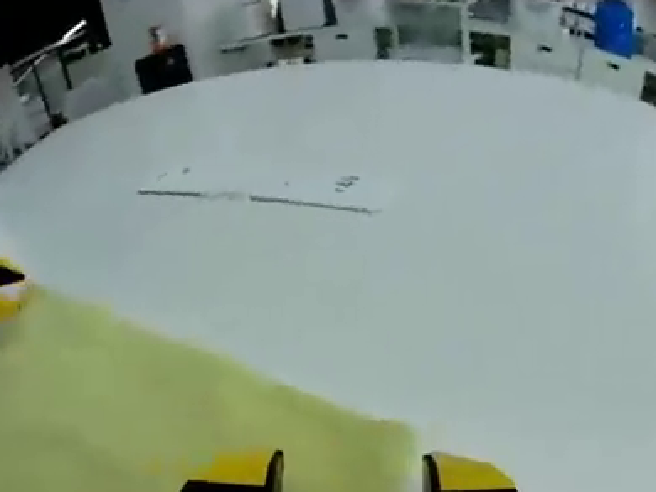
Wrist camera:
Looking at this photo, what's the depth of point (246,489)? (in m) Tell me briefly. Somewhere near 0.076 meters.
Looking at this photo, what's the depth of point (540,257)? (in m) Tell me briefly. Somewhere near 0.200 meters.
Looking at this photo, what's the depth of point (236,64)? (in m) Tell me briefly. Somewhere near 2.515 meters.
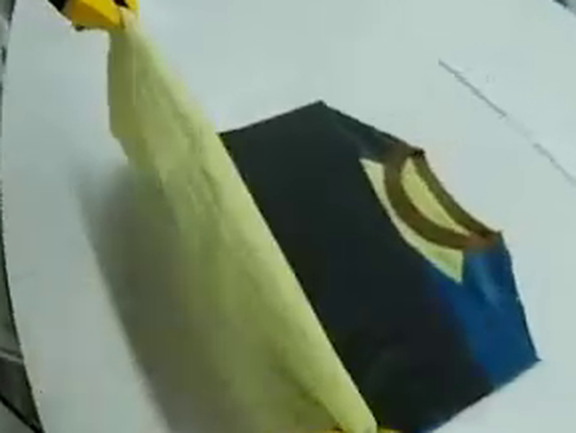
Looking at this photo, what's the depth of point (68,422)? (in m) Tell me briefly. Somewhere near 0.248 meters.
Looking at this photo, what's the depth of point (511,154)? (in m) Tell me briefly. Somewhere near 0.423 meters.
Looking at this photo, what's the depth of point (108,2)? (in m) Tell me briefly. Somewhere near 0.227 meters.
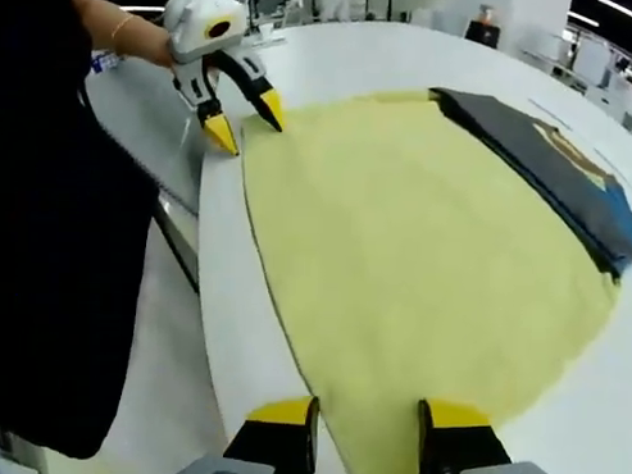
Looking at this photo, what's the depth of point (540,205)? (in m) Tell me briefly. Somewhere near 0.168 meters.
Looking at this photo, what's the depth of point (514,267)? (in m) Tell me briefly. Somewhere near 0.139 meters.
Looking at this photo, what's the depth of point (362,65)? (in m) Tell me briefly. Somewhere near 0.441 meters.
